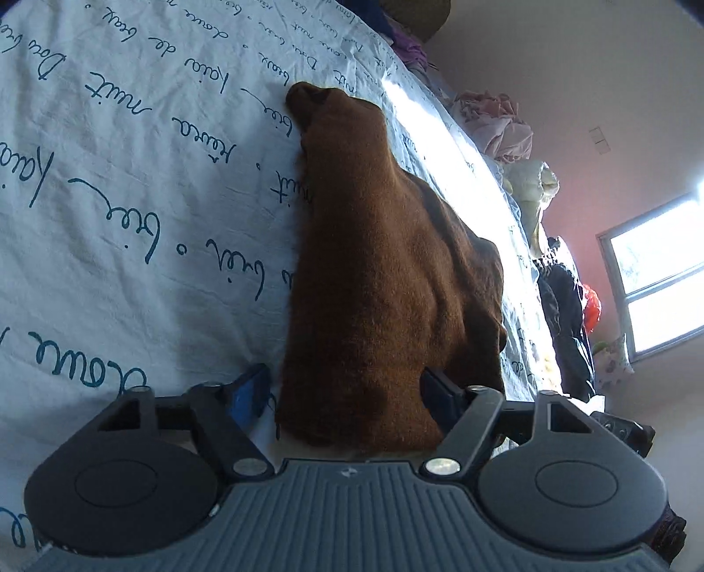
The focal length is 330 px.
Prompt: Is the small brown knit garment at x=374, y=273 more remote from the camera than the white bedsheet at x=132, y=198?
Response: yes

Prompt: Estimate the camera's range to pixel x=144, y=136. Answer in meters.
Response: Roughly 0.129m from the viewpoint.

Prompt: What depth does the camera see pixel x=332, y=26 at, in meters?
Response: Maybe 0.354m.

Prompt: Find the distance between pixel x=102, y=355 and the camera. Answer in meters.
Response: It's about 0.094m away.

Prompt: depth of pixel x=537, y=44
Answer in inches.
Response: Roughly 54.0in.

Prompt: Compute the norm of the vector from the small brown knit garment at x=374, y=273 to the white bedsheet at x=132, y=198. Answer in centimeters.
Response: approx 11.9cm

